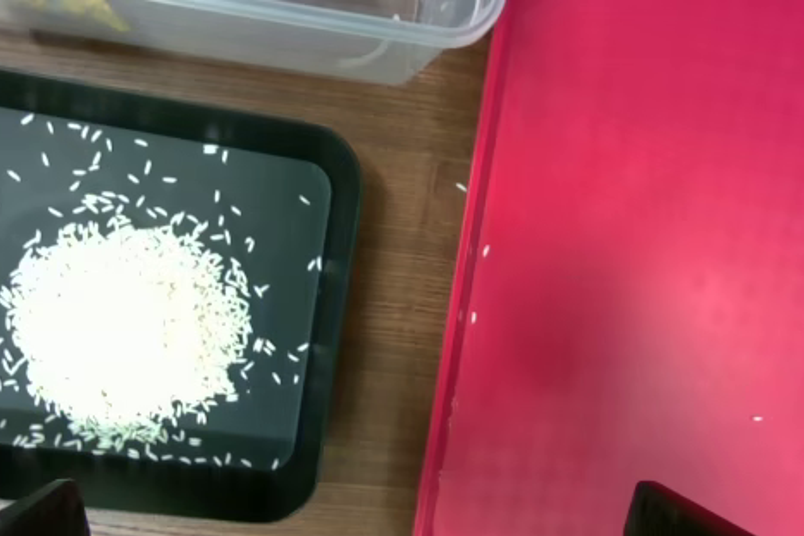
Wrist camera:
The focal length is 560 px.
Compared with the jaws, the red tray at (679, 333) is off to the right.
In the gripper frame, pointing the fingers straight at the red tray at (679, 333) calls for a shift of 7.4 in right and 3.2 in down.
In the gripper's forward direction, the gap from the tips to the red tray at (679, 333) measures 8.5 in.
